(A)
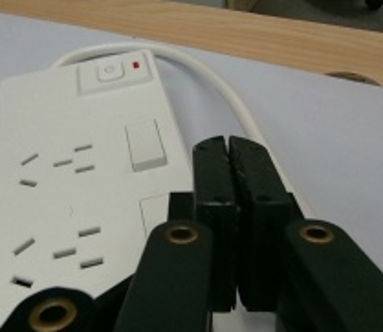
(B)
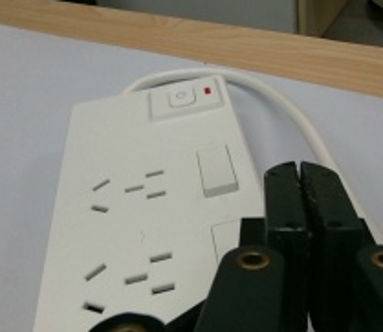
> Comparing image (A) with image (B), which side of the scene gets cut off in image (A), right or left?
Left.
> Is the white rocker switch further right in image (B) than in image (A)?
Yes.
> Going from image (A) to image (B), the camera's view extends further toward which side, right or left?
Left.
